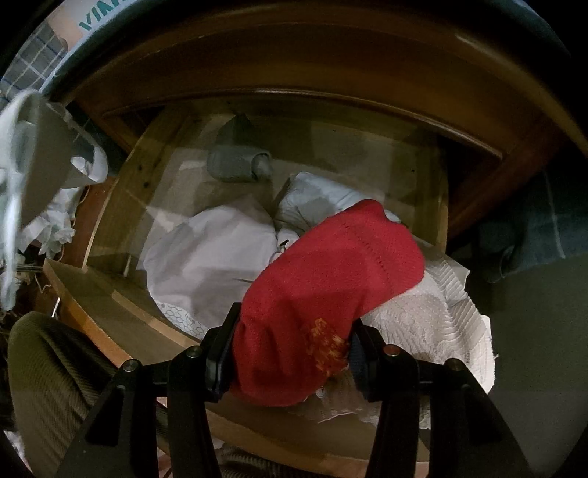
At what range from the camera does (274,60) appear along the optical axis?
0.089 meters

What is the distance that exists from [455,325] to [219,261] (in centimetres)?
16.4

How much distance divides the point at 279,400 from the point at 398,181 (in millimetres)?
244

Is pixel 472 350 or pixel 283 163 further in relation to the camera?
pixel 283 163

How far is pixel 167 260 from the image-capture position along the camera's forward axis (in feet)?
0.529

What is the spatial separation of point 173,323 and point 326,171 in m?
0.218

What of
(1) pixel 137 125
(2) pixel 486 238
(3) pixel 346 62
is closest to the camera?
(3) pixel 346 62

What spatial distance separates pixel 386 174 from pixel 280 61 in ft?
0.617

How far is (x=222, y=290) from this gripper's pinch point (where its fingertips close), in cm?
6.0

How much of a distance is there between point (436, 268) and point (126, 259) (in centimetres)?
35.2

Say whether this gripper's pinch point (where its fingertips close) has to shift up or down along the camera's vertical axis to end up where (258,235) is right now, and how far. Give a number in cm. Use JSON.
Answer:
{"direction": "up", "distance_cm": 4.7}

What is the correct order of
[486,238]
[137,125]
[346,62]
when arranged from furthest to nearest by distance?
[137,125], [486,238], [346,62]

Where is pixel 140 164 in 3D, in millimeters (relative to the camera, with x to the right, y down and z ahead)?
(-206, -115, 240)

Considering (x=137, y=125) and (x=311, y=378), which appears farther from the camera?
(x=137, y=125)

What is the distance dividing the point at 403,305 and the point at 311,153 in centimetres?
21.3

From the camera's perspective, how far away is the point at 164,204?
0.270m

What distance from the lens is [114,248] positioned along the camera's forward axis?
234 mm

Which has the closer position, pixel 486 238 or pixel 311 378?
pixel 311 378

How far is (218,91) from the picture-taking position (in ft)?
0.399

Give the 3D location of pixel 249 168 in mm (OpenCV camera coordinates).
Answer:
(-46, -85, 224)

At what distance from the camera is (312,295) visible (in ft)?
0.307

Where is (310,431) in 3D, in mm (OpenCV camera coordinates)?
(9, 91, 86)

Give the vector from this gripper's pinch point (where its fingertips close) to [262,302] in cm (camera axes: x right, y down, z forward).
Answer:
(-1.4, -1.4, -3.6)

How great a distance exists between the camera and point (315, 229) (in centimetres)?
11.0

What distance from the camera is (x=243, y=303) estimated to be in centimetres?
9.9

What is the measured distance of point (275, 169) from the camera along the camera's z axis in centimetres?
25.7

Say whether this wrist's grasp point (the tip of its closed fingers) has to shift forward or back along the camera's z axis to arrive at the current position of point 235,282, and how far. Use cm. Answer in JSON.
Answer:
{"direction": "forward", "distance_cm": 3.3}
